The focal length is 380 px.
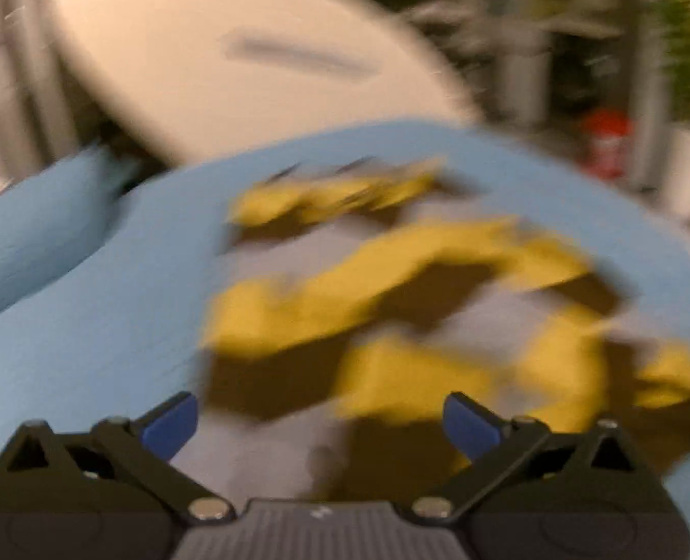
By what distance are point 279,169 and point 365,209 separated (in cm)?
20.6

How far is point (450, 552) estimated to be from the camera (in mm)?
48

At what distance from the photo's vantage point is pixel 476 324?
31.8 centimetres

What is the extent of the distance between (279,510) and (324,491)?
0.567 ft

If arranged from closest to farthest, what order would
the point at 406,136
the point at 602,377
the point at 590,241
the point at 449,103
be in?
the point at 602,377, the point at 590,241, the point at 406,136, the point at 449,103

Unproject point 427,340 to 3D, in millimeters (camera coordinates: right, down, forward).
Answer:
(67, 48, 304)

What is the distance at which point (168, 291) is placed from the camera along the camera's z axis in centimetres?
37.4

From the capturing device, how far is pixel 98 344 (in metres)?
0.319

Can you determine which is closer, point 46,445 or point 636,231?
point 46,445

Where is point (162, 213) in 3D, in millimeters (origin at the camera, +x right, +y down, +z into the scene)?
(-268, -104, 525)

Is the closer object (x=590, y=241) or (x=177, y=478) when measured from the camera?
(x=177, y=478)

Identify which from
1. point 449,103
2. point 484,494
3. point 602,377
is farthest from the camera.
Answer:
point 449,103

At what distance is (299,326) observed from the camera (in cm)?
32.5

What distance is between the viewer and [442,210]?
0.478m

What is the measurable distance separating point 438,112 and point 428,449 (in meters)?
1.001

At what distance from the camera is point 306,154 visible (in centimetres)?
66.4

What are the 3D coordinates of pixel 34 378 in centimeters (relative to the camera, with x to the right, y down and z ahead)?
(-31.0, 9.1, 28.4)

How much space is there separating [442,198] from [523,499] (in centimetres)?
48.0

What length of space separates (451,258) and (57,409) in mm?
411

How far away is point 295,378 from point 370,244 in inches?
7.45

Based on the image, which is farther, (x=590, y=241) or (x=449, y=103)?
(x=449, y=103)

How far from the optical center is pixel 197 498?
61 millimetres

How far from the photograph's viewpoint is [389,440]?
236 mm
